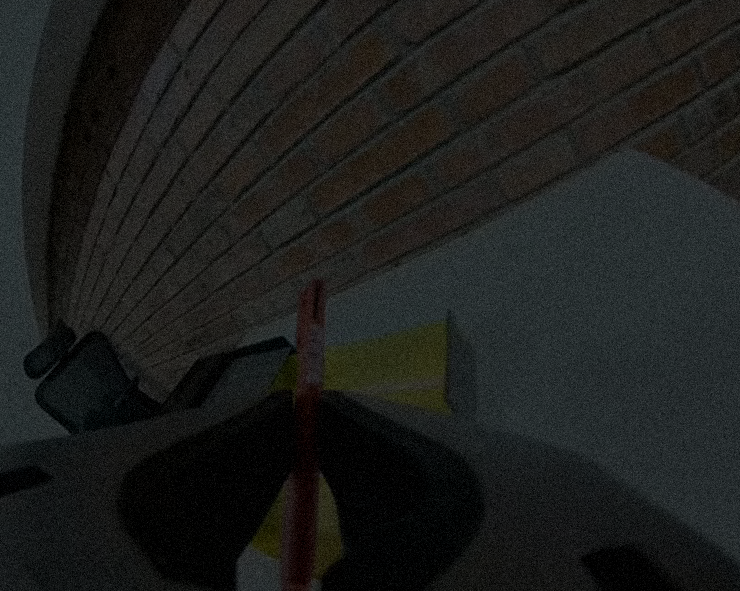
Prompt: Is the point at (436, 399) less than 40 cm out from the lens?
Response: Yes

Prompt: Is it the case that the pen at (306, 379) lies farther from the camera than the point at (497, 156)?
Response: No

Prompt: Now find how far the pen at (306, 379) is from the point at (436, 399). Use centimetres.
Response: 15.3

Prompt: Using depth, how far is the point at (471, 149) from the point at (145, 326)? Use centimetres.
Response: 108.2

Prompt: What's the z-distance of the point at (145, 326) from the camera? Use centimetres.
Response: 79.4

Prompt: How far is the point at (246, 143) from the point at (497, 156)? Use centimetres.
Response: 36.4

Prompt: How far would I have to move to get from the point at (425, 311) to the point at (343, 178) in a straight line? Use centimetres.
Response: 21.8

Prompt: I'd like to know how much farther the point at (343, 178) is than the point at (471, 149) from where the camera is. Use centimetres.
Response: 4.9

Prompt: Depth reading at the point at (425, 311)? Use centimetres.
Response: 33.4

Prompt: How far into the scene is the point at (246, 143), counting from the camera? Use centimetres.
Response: 35.7

